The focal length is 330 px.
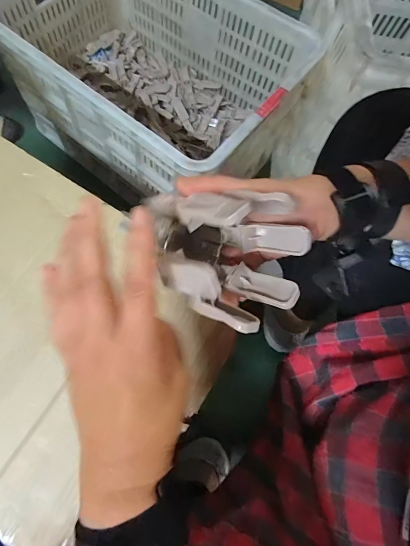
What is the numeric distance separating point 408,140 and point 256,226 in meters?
0.181

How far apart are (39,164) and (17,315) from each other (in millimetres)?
212

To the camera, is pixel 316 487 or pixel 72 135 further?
pixel 72 135

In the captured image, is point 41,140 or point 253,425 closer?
point 253,425

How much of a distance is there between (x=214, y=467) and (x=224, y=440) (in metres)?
0.090

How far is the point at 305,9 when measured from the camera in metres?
0.692

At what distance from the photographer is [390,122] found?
1.287 ft

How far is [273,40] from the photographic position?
0.583 m

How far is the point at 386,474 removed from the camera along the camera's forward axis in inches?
11.13

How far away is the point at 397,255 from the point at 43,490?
0.417 meters

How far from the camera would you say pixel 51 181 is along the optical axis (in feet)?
1.401

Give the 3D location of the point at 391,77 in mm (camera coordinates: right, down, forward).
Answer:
(238, -255, 423)

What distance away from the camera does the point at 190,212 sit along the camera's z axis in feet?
0.659

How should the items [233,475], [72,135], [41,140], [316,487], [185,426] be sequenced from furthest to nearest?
[41,140], [72,135], [233,475], [185,426], [316,487]

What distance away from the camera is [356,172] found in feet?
0.892

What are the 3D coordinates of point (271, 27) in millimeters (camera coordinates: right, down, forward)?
(118, -448, 563)

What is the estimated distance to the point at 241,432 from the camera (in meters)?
0.658

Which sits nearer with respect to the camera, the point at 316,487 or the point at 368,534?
the point at 368,534

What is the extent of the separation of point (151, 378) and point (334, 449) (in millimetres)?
227

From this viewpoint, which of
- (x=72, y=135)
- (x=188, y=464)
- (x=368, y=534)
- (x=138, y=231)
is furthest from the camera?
(x=72, y=135)

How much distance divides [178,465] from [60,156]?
0.711 meters

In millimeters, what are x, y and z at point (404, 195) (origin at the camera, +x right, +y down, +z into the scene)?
(156, -64, 271)

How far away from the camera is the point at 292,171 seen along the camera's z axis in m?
0.675
